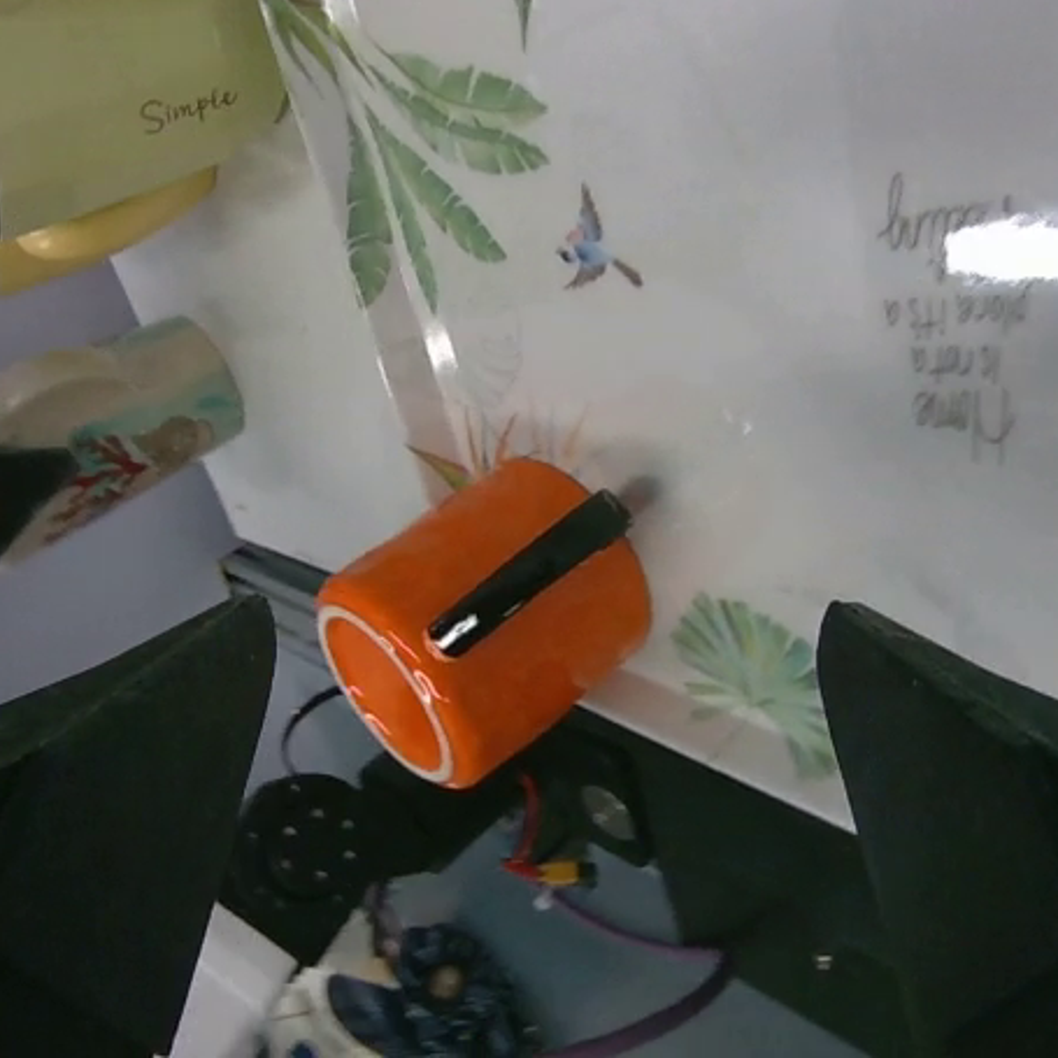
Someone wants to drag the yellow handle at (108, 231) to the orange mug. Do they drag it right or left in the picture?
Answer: right
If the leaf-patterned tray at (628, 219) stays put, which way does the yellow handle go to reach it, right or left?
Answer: right
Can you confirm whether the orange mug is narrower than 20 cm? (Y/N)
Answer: Y
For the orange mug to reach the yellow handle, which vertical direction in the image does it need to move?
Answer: up
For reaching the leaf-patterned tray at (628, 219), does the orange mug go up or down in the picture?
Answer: up
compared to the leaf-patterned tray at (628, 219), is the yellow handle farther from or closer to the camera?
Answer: farther
